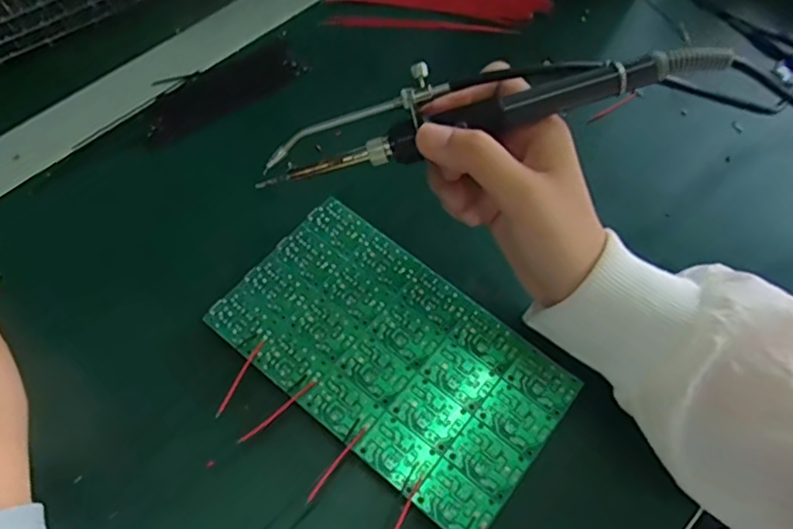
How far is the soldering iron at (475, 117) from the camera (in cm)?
27.9
